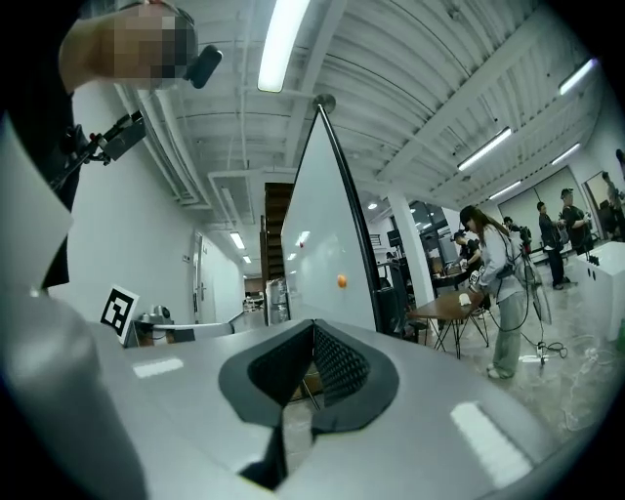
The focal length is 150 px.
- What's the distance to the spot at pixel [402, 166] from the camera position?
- 6 feet
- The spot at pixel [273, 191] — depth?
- 7 feet
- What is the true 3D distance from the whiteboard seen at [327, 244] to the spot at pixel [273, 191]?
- 7 feet
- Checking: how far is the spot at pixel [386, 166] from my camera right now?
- 7 feet
